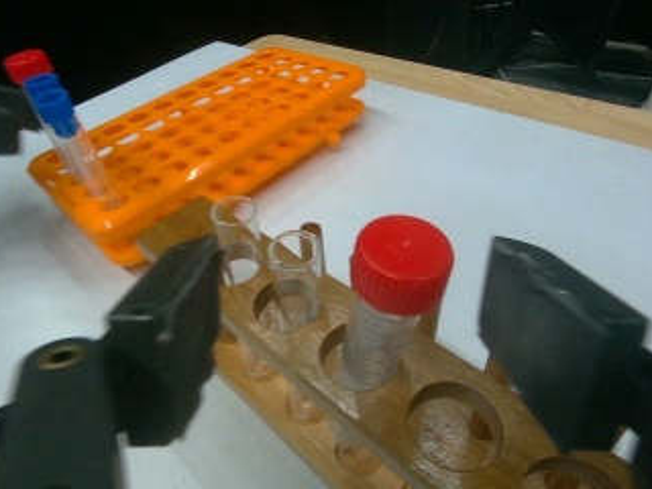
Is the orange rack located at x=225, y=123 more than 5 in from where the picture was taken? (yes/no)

Yes

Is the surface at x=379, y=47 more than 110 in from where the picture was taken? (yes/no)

No

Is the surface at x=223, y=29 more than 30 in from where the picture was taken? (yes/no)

Yes

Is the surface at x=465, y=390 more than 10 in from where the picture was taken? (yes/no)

No

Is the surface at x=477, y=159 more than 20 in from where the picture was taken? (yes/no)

No

